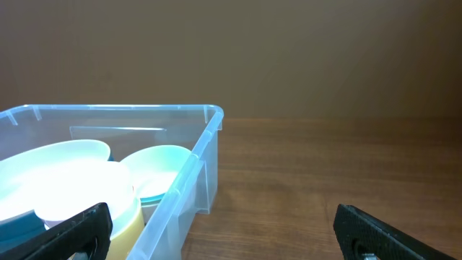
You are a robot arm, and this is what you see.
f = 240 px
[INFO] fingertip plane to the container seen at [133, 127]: 28.2 cm
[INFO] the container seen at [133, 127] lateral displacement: 16.0 cm to the left
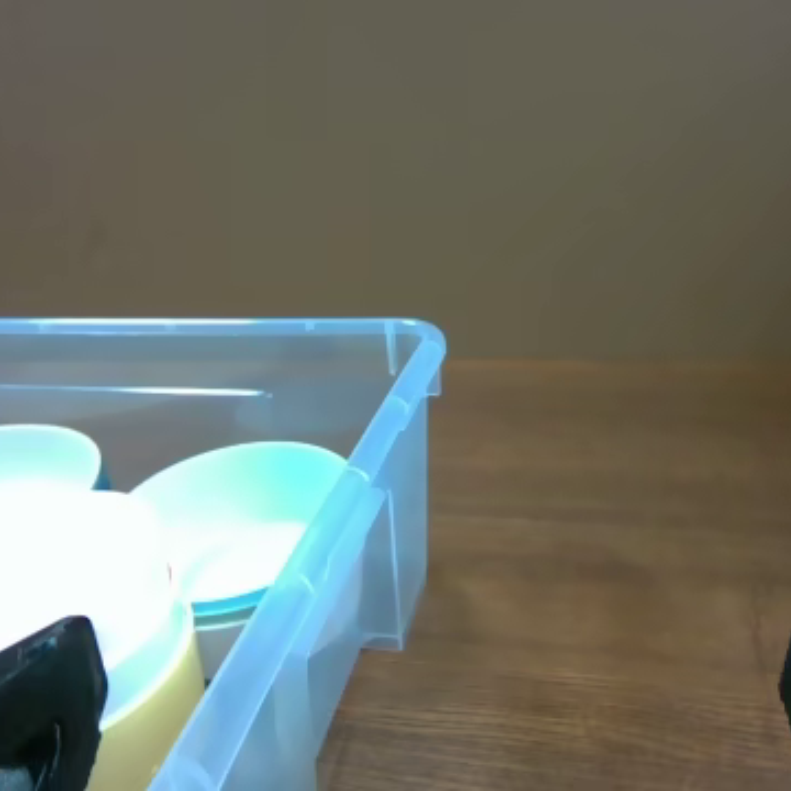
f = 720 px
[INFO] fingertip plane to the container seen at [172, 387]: 28.2 cm
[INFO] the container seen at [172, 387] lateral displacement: 16.0 cm to the left
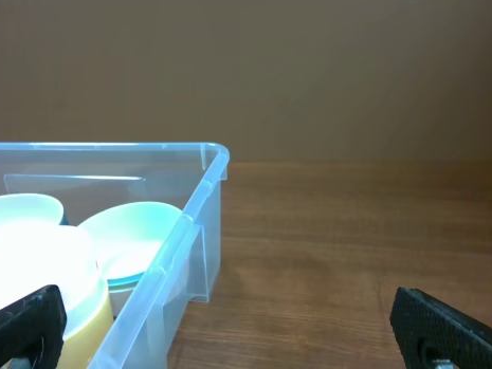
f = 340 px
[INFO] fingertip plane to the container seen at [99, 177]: 28.2 cm
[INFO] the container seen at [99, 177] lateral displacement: 15.8 cm to the left
